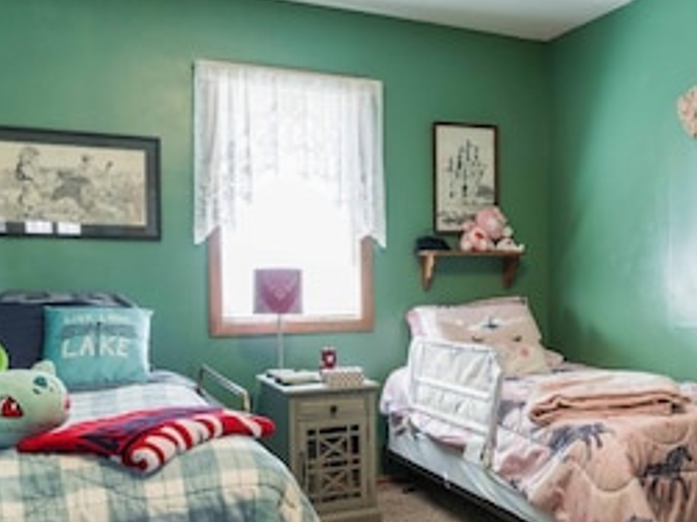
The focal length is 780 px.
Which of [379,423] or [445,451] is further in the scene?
[379,423]

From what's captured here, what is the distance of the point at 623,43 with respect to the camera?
12.7 ft

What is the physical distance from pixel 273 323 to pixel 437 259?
3.12 feet

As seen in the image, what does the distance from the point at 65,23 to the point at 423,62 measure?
1.69 meters

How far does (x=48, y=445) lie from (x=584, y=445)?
1530 millimetres

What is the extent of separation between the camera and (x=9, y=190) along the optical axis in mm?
3787

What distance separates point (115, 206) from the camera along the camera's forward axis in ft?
12.7

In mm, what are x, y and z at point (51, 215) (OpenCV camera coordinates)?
(-1251, -187, 3820)

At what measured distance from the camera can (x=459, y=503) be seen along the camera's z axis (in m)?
3.66

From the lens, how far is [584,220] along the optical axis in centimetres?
416

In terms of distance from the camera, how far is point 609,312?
3.94m

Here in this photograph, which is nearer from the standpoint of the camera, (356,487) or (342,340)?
(356,487)

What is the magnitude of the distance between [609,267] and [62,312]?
2544 mm

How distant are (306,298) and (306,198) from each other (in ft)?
1.68

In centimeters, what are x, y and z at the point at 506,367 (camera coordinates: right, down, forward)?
(75, 50, 356)

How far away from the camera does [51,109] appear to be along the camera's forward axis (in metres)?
3.83

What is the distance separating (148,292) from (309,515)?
2104mm

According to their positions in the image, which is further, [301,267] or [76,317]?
[301,267]

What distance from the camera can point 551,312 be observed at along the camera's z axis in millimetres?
4467

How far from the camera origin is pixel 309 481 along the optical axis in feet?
11.2

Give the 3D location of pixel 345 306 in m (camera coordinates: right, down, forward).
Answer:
(0.01, 0.25, 4.19)
